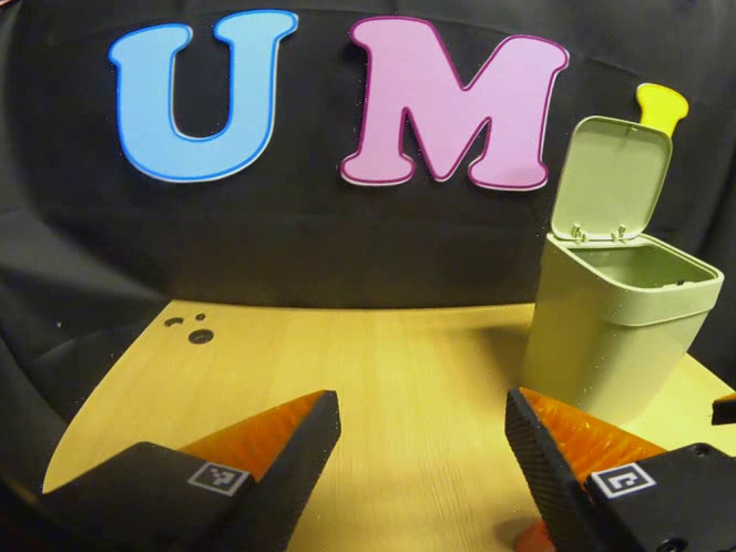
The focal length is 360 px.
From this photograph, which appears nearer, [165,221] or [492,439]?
[492,439]

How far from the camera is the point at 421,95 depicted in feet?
1.462

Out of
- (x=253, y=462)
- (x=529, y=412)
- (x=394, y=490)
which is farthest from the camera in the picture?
(x=394, y=490)

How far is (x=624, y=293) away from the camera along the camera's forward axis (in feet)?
0.903

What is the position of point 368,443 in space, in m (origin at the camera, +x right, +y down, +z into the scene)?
(-0.007, 0.258, 0.433)

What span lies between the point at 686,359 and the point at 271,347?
0.835 metres

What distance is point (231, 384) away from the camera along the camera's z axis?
537 mm

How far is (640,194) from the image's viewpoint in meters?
0.388

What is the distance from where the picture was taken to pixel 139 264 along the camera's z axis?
0.618 metres

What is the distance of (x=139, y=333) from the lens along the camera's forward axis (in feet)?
2.176

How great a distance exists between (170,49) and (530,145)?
1.977 ft

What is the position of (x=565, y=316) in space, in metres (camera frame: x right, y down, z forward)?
(0.234, 0.061, 0.376)

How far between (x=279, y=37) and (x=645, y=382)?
2.377 feet

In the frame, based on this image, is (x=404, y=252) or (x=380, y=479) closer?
(x=380, y=479)

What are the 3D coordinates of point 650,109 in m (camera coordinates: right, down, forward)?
(0.501, -0.333, 0.419)

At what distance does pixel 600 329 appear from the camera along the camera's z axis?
0.308 metres

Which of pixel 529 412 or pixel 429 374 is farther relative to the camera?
pixel 429 374

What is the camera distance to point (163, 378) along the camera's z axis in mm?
527

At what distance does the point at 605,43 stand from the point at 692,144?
0.348 metres

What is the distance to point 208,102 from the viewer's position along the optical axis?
426mm

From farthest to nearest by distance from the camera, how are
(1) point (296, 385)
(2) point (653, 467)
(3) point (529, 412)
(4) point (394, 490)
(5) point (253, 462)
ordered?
(1) point (296, 385) > (4) point (394, 490) > (3) point (529, 412) > (5) point (253, 462) > (2) point (653, 467)

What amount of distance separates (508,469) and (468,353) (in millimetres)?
279

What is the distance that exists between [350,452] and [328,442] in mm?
333
